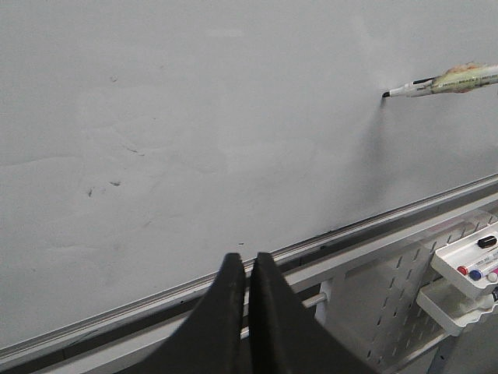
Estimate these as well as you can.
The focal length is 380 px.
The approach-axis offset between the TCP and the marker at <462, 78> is 23.9 cm.
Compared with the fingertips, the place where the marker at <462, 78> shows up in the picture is higher.
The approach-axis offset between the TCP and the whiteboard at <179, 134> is 17.5 cm.
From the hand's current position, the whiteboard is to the left.
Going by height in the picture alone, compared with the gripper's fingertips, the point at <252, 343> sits lower.
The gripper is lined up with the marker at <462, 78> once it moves 18.6 cm to the right and 3.0 cm up.
